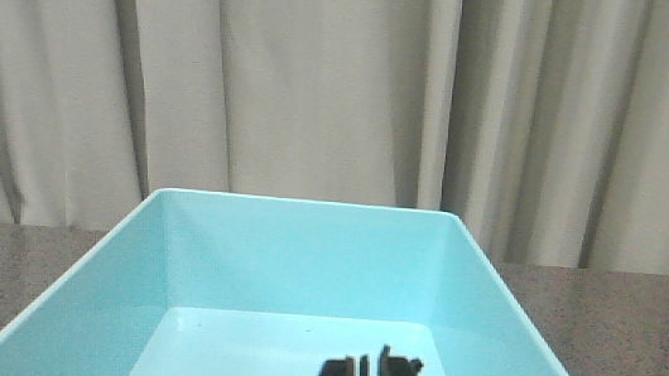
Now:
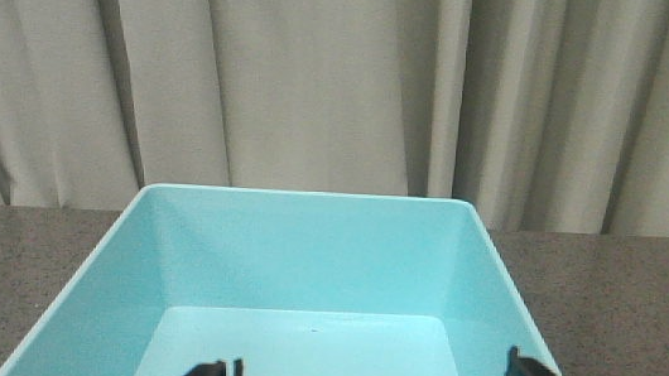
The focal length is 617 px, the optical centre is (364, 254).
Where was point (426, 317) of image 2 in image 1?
[414, 325]
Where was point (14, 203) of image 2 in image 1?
[23, 222]
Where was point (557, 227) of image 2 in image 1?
[537, 261]
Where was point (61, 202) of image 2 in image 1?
[68, 222]
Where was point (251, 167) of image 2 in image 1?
[251, 193]
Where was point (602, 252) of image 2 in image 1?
[579, 282]
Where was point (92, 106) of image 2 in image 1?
[107, 130]
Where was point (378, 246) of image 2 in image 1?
[370, 254]
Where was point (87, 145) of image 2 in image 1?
[99, 167]
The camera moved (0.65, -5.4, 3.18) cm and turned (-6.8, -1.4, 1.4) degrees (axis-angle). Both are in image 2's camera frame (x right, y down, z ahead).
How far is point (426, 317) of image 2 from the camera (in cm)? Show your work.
Match in image 1: (414, 325)
Lens distortion: small
Corrected for the turn = (414, 325) rotated by (6.8, 1.4, -1.4) degrees = (430, 250)
Parallax in y = 250 - 317 = -67 px
Pixels from centre = 250 - 254 = -4 px
Depth = (focal length * move down - pixels from centre * move ahead) / parallax = (617 * (-5.4) - (-4) * 3.18) / (-67) = (-3331.8 - (-12.72)) / (-67) = -3319.08 / (-67) = 49.5 cm
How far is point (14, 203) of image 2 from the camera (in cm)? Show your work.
Match in image 1: (23, 222)
Lens distortion: small
Corrected for the turn = (23, 222) rotated by (6.8, 1.4, -1.4) degrees = (37, 157)
Parallax in y = 157 - 203 = -46 px
Pixels from centre = 157 - 254 = -97 px
Depth = (focal length * move down - pixels from centre * move ahead) / parallax = (617 * (-5.4) - (-97) * 3.18) / (-46) = (-3331.8 - (-308.46)) / (-46) = -3023.34 / (-46) = 65.7 cm
